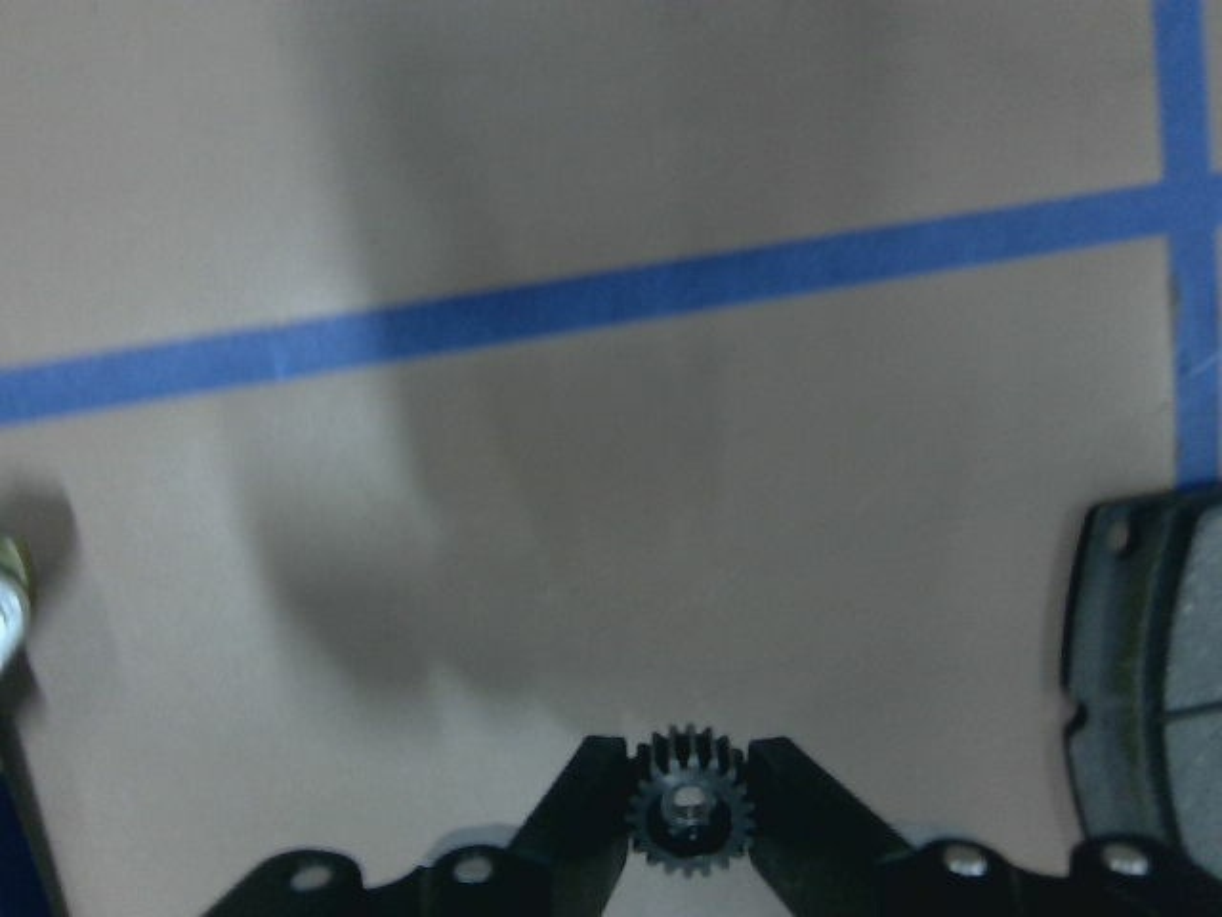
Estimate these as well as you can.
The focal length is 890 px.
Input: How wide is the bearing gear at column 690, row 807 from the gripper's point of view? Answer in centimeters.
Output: 1.8 centimeters, roughly.
